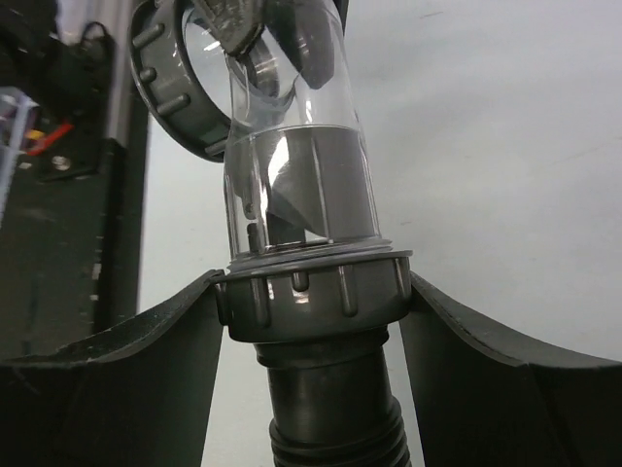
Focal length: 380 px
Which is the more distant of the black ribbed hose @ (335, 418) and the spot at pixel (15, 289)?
The spot at pixel (15, 289).
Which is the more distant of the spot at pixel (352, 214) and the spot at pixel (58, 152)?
The spot at pixel (58, 152).
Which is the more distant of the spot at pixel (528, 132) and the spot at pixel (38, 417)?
The spot at pixel (528, 132).
